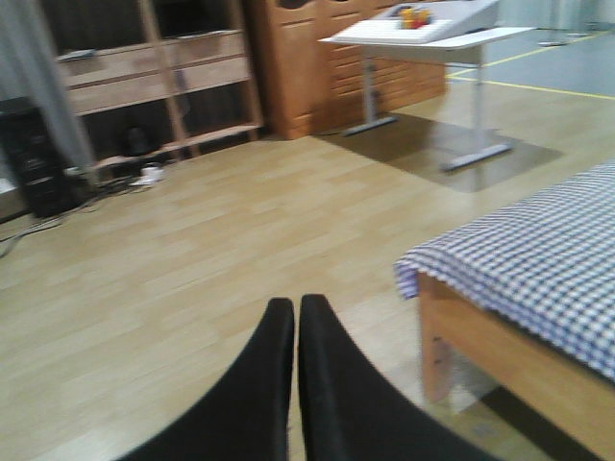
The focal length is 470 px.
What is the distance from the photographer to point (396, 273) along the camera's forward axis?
3.559 feet

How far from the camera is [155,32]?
2952mm

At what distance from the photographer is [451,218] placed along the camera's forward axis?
83.39 inches

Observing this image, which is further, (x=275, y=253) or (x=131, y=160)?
(x=131, y=160)

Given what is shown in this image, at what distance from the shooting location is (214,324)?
5.373 feet

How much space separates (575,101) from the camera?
3494 mm

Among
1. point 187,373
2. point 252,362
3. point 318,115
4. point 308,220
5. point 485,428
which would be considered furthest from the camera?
point 318,115

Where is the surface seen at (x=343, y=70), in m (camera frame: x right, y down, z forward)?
(0.344, -1.028, 3.514)

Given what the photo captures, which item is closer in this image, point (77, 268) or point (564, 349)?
point (564, 349)

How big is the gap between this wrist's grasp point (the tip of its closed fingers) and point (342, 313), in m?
1.52

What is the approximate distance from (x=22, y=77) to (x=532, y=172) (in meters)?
3.09

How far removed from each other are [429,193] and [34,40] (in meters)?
2.60

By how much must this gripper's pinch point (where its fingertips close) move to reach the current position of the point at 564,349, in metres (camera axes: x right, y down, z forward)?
(0.444, 0.202, 0.676)

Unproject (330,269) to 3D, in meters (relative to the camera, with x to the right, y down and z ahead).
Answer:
(0.130, 0.234, 1.857)

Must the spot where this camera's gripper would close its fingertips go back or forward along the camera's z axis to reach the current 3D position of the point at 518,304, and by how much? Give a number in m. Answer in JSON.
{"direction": "forward", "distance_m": 0.729}

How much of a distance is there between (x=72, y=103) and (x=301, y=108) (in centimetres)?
148.6

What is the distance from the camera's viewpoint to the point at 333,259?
6.304 ft

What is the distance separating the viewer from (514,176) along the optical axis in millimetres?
2448

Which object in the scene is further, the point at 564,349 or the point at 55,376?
the point at 55,376

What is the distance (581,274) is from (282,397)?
913mm

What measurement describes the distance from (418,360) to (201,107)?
278.3 centimetres

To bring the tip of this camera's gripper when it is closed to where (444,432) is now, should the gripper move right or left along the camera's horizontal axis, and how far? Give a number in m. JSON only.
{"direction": "right", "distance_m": 0.019}

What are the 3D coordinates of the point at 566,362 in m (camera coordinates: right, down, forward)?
(0.461, 0.262, 0.819)

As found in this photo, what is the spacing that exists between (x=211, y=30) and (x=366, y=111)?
121.9 centimetres

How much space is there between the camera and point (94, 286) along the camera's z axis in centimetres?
197.3

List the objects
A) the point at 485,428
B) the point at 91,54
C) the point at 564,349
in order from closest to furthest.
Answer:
the point at 564,349, the point at 485,428, the point at 91,54

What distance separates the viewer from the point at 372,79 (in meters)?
3.69
